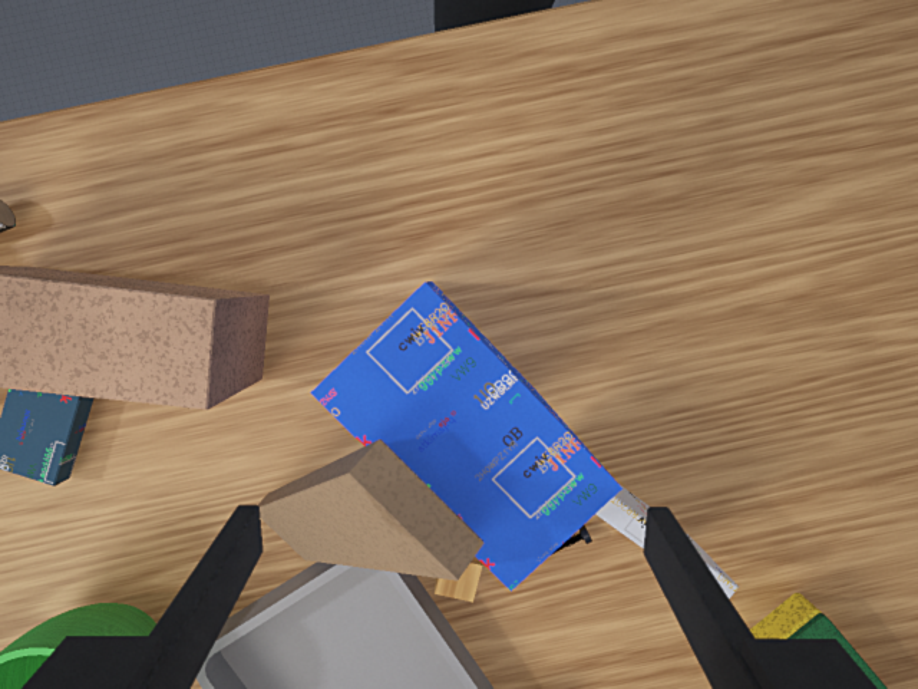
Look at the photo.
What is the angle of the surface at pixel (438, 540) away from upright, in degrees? 57
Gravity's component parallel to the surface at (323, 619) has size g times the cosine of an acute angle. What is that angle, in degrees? 90
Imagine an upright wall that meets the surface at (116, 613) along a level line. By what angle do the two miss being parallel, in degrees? 17
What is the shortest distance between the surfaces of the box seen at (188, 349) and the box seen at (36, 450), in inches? 0.4
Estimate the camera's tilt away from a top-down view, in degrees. 6
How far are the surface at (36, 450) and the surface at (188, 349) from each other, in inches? 5.9
